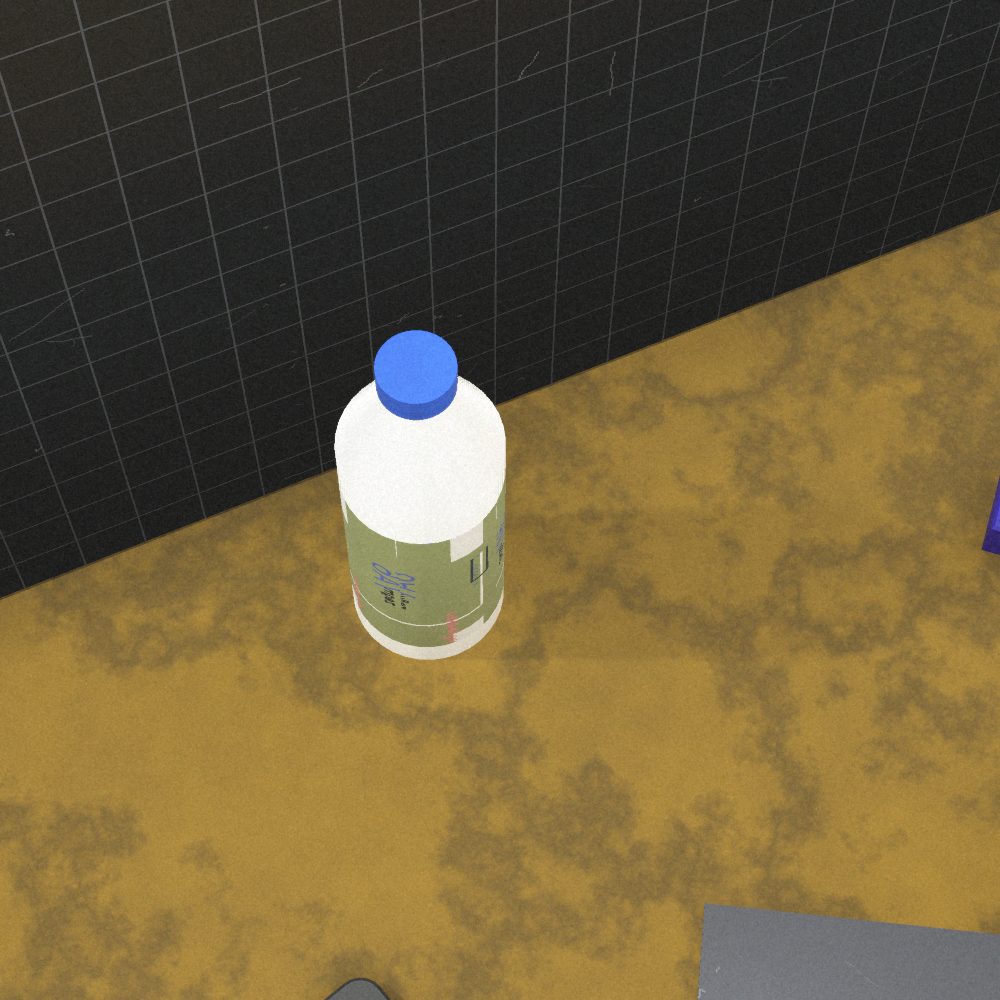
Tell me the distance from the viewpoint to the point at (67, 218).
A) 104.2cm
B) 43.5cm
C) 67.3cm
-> A
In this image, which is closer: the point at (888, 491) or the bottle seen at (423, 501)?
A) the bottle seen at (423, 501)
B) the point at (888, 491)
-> A
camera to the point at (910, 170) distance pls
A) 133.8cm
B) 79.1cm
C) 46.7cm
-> A
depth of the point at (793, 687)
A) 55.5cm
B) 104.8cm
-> B
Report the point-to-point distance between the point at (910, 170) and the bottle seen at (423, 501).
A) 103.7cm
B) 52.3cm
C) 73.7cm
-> B
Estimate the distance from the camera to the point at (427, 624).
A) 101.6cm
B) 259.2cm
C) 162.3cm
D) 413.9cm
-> A
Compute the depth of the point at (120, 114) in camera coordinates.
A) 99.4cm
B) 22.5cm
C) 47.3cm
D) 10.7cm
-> A
